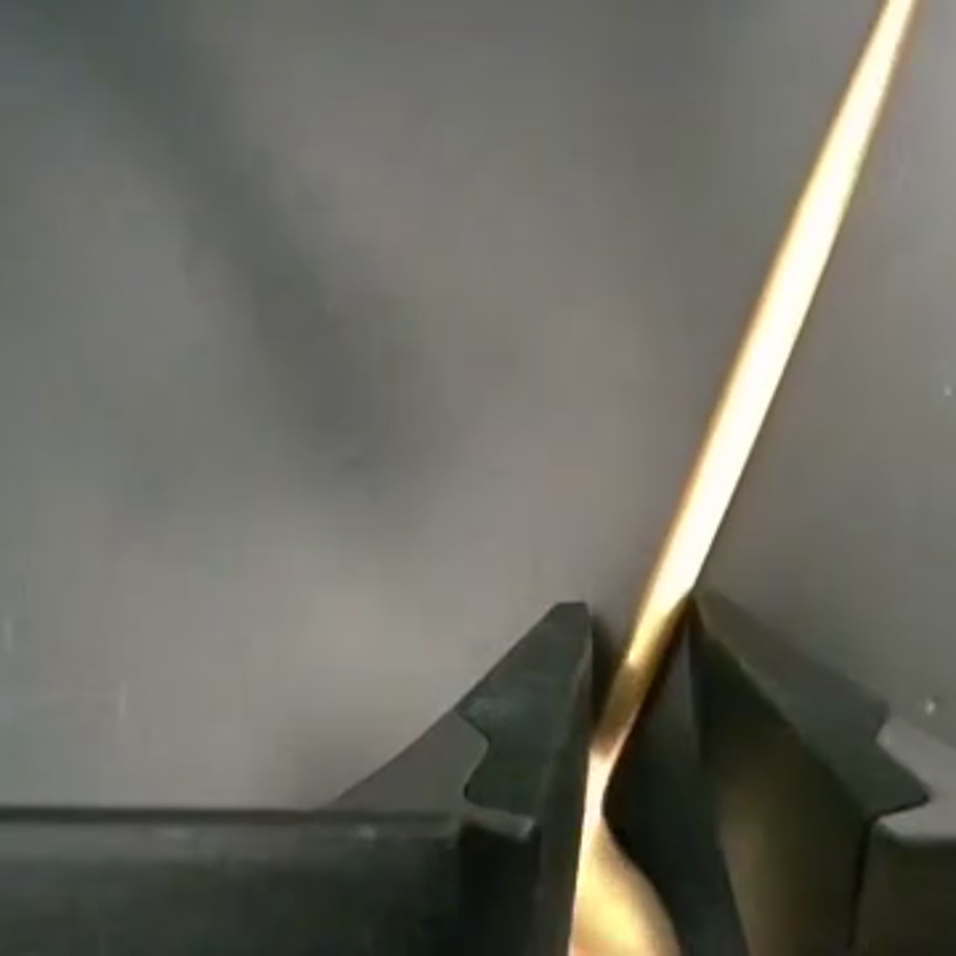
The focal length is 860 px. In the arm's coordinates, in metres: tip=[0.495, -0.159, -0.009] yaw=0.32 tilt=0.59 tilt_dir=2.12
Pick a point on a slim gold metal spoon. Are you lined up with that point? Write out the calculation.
Slim gold metal spoon: pixel (622, 920)
Where the gripper would land: (636, 637)
Offset right in the image ≈ -0.001 m
Offset up in the image ≈ -0.032 m
Image right, in the arm's axes = (cos(yaw), sin(yaw)) = (cos(0.32), sin(0.32)) = (0.949, 0.315)
Image up, in the arm's axes = (-sin(yaw), cos(yaw)) = (-0.315, 0.949)
Move = offset right × image right + offset up × image up = -0.001 × (0.949, 0.315) + (-0.032) × (-0.315, 0.949) = (0.009, -0.031) m
Goal = tip + move = (0.495, -0.159) + (0.009, -0.031) = (0.504, -0.190) m
Distance to move = √(0.009² + (-0.031)²) = 0.032 m
Lined up (within 0.02 m)? 0.032 ≥ 0.02, so no
